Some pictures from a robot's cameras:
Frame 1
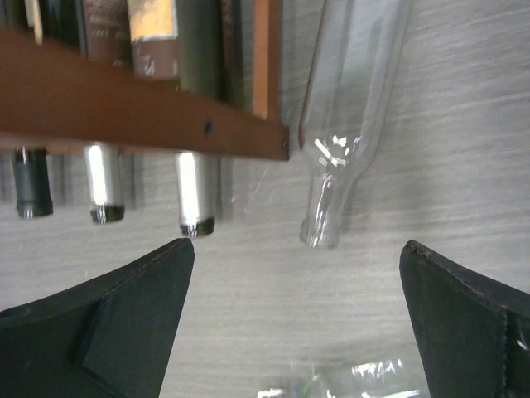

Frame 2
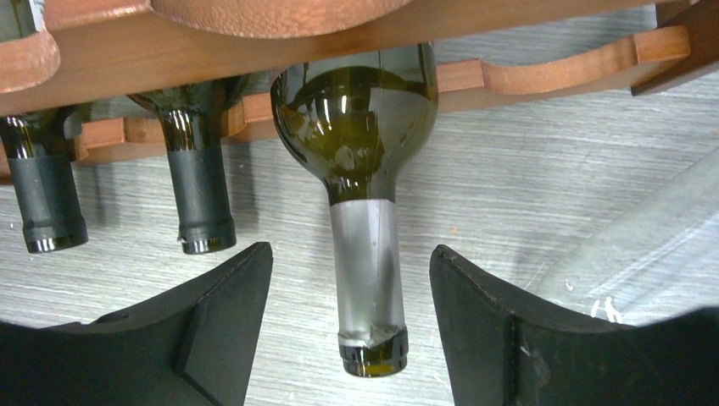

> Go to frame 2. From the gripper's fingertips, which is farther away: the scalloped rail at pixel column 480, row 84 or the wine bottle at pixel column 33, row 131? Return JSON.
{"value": "wine bottle"}
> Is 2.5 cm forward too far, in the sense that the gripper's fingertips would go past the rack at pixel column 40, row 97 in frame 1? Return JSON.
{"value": true}
